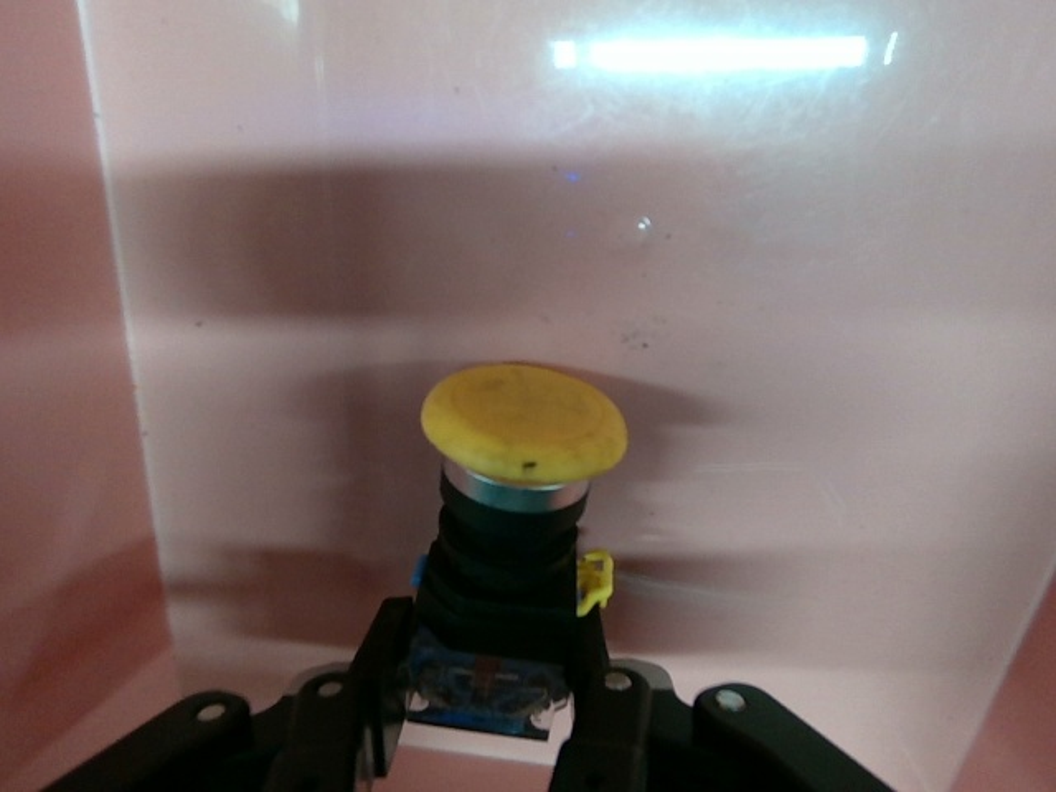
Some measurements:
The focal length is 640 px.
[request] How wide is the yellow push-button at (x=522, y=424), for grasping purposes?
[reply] 4.0 cm.
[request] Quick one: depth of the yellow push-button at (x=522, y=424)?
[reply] 12.2 cm.
